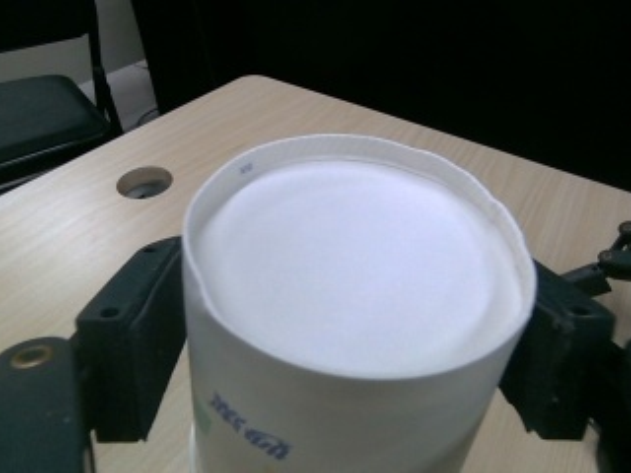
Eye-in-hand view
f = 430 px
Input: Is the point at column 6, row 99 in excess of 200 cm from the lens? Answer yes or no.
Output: No.
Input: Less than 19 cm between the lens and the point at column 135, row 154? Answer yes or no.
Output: No.
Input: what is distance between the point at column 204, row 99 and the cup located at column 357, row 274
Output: 48.4 cm.
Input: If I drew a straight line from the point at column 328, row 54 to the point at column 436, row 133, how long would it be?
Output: 75.4 cm.
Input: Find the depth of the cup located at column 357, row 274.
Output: 7.0 cm.
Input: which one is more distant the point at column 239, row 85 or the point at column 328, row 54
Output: The point at column 328, row 54.
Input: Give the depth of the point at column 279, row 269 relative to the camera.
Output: 6.9 cm.
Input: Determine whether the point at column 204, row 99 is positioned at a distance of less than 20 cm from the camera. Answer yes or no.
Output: No.
